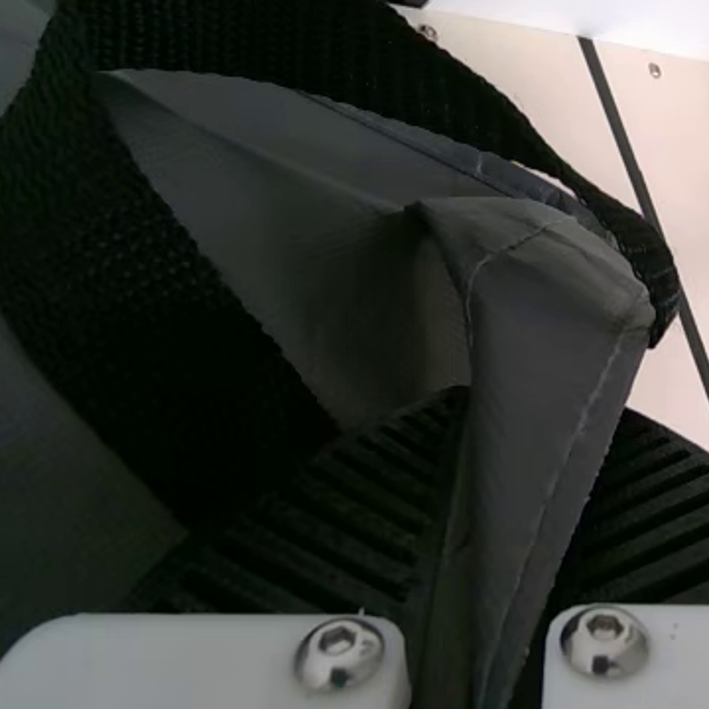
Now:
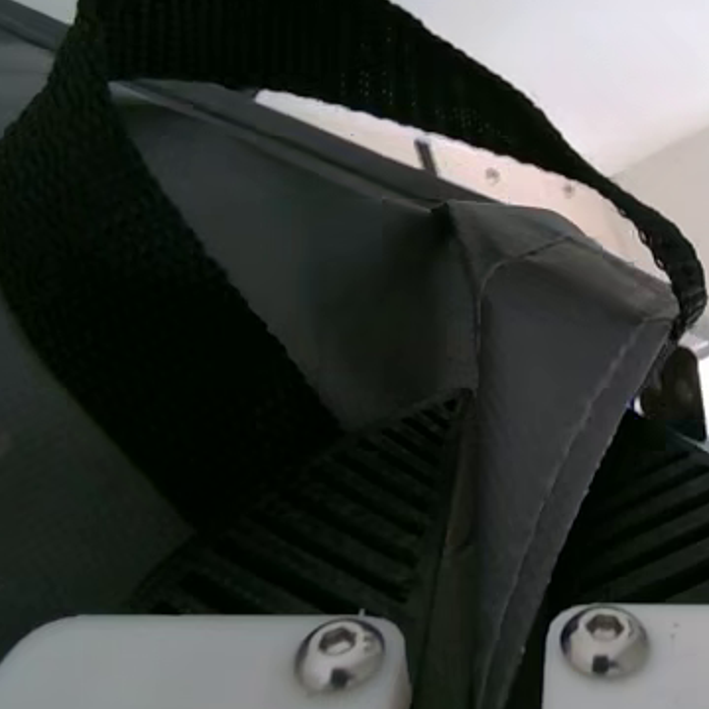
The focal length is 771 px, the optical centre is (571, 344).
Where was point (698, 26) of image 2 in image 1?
out of view
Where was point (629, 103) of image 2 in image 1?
out of view
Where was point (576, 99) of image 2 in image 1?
out of view
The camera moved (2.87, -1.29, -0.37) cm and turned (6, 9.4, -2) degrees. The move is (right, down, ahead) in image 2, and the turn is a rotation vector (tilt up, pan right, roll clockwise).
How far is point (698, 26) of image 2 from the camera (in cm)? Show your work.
Same point in image 1: out of view, so can't triangulate
Depth by eye ≈ 58.8 cm
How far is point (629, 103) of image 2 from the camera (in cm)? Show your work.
Same point in image 1: out of view, so can't triangulate
Depth by eye ≈ 69.3 cm
